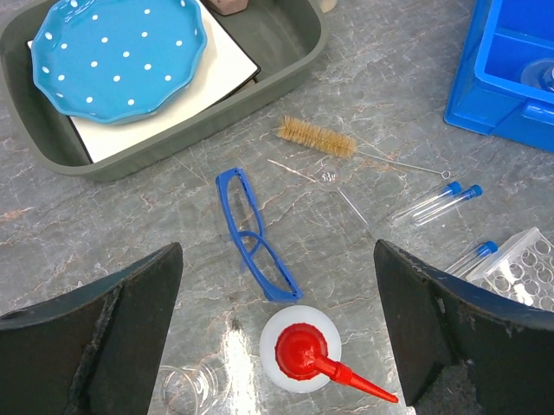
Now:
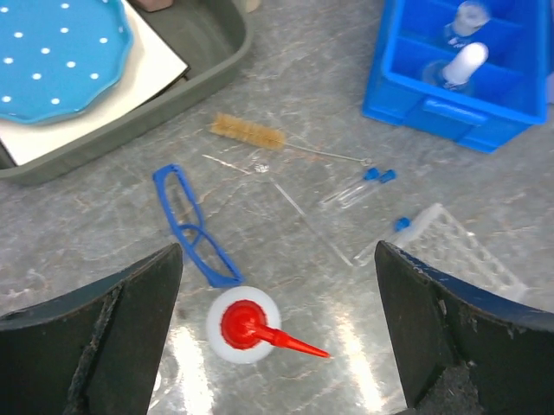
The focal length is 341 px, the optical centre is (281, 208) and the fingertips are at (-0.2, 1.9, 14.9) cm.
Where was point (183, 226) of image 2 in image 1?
[243, 233]
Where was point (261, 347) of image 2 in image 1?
[319, 379]
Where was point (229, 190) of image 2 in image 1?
[293, 198]
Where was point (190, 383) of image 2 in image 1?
[238, 400]
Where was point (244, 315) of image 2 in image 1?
[303, 342]
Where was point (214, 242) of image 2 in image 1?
[273, 252]
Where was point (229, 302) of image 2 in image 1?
[287, 323]
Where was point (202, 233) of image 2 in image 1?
[261, 241]
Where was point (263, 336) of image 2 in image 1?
[322, 369]
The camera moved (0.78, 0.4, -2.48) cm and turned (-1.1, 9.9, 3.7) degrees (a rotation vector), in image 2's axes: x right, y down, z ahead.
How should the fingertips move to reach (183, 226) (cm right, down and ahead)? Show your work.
Match in image 1: (243, 233)
Lens distortion: small
Corrected for the turn = (243, 233) rotated by (1.1, -9.9, -3.7) degrees = (183, 232)
Parallax in y = 232 - 226 = 6 px, too small to triangulate
Estimated depth ≈ 36.3 cm
Right of the camera = (x - centre x) × depth / focal length = (183 - 281) × 36.3 / 341 = -10.4 cm
Down from the camera = (y - centre y) × depth / focal length = (226 - 208) × 36.3 / 341 = 1.9 cm
From the fingertips = (right, down, depth) - fingertips = (-10.4, 1.9, 36.3) - (-0.2, 1.9, 14.9) = (-10.2, 0.0, 21.4) cm
Between the fingers? no
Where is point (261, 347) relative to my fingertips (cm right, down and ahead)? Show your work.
Match in image 1: (319, 379)
Lens distortion: small
Corrected for the turn = (319, 379) rotated by (1.1, -9.9, -3.7) degrees = (270, 369)
Parallax in y = 369 - 347 = 22 px
Pixels from centre = 369 - 208 = 161 px
Depth = (focal length × move down - pixels from centre × move ahead) / parallax = (341 × 0.4 - 161 × (-2.48)) / 22 = (136.4 - (-399.28)) / 22 = 535.68 / 22 = 24.3 cm
Right of the camera = (x - centre x) × depth / focal length = (261 - 281) × 24.3 / 341 = -1.4 cm
Down from the camera = (y - centre y) × depth / focal length = (347 - 208) × 24.3 / 341 = 9.9 cm
From the fingertips = (right, down, depth) - fingertips = (-1.4, 9.9, 24.3) - (-0.2, 1.9, 14.9) = (-1.2, 8.0, 9.4) cm
Between the fingers? no
